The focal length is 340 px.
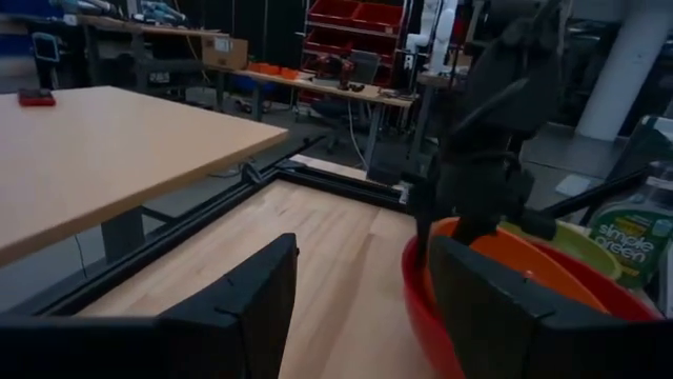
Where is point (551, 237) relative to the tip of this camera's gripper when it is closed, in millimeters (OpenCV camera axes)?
(184, 22, 199)

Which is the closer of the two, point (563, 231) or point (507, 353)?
point (507, 353)

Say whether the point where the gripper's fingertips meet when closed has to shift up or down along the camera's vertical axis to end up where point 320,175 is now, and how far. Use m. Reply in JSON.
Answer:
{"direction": "up", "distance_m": 0.060}

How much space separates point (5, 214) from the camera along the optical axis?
0.48 metres

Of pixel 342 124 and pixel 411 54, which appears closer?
pixel 411 54

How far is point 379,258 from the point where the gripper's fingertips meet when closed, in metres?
0.46

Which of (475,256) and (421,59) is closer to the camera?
(475,256)

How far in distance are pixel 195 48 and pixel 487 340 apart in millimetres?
4491

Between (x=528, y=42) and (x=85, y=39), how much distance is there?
14.969 feet

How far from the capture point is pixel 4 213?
0.48m

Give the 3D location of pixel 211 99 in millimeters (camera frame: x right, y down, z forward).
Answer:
(-1591, -1163, 4247)

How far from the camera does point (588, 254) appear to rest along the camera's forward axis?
0.57 m

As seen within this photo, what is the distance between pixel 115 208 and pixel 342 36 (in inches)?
153.66

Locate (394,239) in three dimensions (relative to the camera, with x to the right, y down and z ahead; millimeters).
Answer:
(101, 85, 616)

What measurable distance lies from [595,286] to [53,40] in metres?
4.90

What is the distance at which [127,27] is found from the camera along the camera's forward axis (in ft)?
11.20

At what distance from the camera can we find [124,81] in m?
3.69

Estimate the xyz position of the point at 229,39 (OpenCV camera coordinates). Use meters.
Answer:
(-1.005, -1.406, 3.113)

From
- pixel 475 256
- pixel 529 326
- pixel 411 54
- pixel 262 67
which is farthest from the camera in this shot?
pixel 262 67

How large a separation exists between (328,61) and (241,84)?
1.18m

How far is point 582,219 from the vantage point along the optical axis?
0.62m

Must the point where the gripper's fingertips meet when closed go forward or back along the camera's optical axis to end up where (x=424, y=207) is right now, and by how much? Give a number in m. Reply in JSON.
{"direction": "forward", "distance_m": 0.220}

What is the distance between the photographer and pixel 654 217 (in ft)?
1.66

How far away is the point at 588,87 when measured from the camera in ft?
14.64

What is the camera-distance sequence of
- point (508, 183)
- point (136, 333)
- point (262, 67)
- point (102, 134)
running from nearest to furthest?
point (136, 333) → point (508, 183) → point (102, 134) → point (262, 67)

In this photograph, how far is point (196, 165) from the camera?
28.26 inches

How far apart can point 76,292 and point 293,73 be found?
3.18 m
